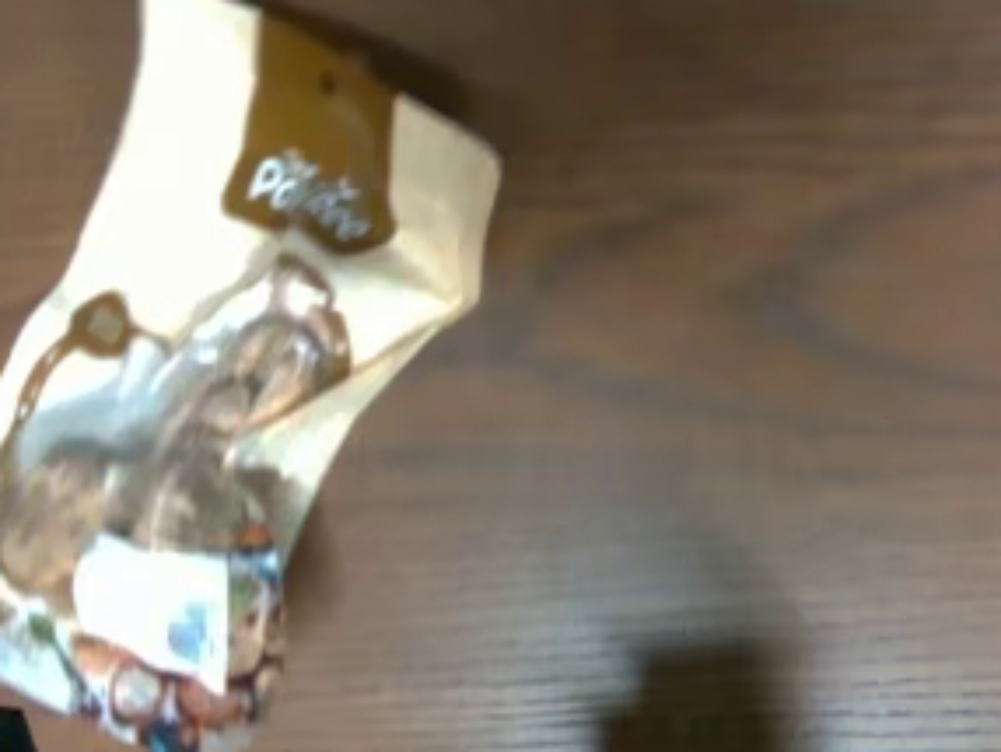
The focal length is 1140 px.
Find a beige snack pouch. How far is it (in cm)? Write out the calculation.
Pixel: (271, 271)
Edges: (52, 703), (349, 58)
Span in the image = sqrt((349 - 52)^2 + (703 - 58)^2) = 710 px
Real span ≈ 21.3 cm
Distance from the camera = focal length * real span / span in the image = 1140 * 21.3 / 710 = 34.2 cm
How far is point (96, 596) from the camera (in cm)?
32.8
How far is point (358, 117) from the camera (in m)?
0.336
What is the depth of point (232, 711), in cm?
32.3
